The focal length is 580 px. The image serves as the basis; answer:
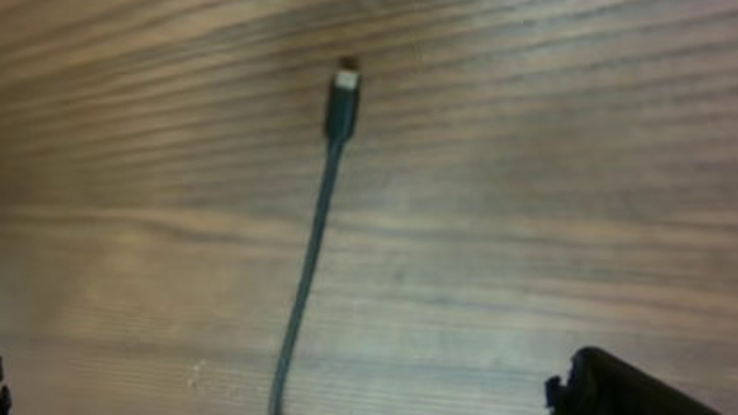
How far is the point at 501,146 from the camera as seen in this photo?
0.23m

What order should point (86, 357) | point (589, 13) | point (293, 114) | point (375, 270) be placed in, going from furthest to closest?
point (86, 357) > point (375, 270) > point (293, 114) > point (589, 13)

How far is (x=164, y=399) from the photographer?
11.66 inches

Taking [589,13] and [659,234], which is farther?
[659,234]

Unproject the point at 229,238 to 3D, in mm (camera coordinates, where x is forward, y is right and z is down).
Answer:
(257, -63, 14)

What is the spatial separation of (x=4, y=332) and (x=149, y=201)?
0.13 meters

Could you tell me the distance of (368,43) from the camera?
0.718 feet

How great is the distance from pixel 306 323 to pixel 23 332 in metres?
0.16

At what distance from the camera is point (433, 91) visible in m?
0.22

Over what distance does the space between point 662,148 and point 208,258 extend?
0.623ft

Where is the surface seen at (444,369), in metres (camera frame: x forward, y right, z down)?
(0.269, 0.032, 0.072)

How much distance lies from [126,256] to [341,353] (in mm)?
112

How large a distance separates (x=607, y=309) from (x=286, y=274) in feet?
0.44

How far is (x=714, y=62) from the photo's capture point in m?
0.21

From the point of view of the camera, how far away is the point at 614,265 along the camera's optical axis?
0.24 m

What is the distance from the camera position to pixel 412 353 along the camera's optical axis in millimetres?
268

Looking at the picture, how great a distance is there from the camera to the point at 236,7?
0.22 m

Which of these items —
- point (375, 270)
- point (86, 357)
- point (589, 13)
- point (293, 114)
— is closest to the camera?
point (589, 13)

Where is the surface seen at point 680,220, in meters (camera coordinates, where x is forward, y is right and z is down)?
(0.232, 0.115, 0.004)

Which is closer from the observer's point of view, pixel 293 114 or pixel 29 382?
pixel 293 114

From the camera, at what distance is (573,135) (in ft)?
0.74

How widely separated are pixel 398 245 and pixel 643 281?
0.10 m

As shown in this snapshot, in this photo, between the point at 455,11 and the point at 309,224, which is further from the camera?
the point at 309,224
